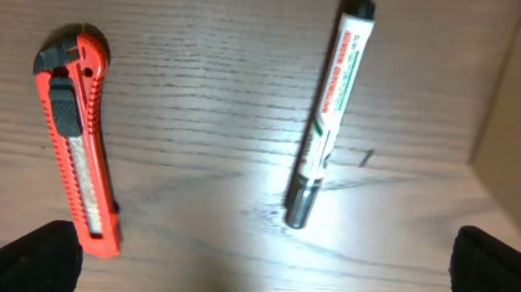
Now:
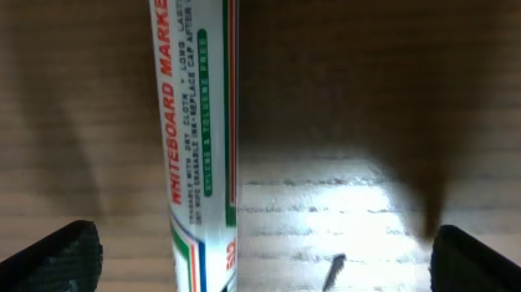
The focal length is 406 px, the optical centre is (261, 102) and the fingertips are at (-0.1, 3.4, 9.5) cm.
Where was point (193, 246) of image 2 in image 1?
[325, 131]
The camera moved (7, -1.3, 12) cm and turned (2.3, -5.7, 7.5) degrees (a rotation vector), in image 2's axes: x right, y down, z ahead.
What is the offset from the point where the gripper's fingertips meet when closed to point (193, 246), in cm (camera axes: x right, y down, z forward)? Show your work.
In image 1: (325, 131)
Lens distortion: small
With the camera's turn undone = (325, 131) rotated by (-2.3, 5.7, -7.5) degrees = (372, 137)
Disparity in x = 372 - 193 = 179 px
Pixels from centre = 372 - 261 = 111 px
Depth = (focal length · move right - pixels from centre · move ahead) / disparity = (406 · 7 - 111 · 12) / 179 = (2842 - 1332) / 179 = 1510 / 179 = 8.4 cm
Right of the camera = (x - centre x) · depth / focal length = (193 - 261) · 8.4 / 406 = -1.4 cm
Down from the camera = (y - centre y) · depth / focal length = (246 - 102) · 8.4 / 406 = 3.0 cm
From the fingertips = (right, down, depth) - fingertips = (-1.4, 3.0, 8.4) - (-0.1, 3.4, 9.5) = (-1.3, -0.4, -1.1) cm
If I closed now, would that point be between the fingertips? yes
